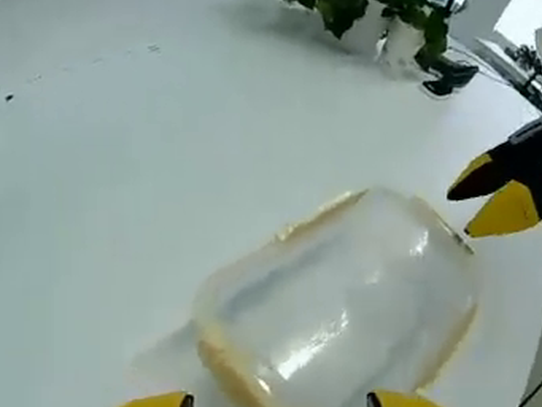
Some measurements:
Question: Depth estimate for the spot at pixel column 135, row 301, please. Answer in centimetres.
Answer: 19.4

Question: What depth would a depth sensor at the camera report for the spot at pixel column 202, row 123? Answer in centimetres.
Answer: 32.4

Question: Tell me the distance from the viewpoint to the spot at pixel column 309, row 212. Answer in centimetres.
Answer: 28.2

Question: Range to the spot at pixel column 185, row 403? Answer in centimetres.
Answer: 9.3

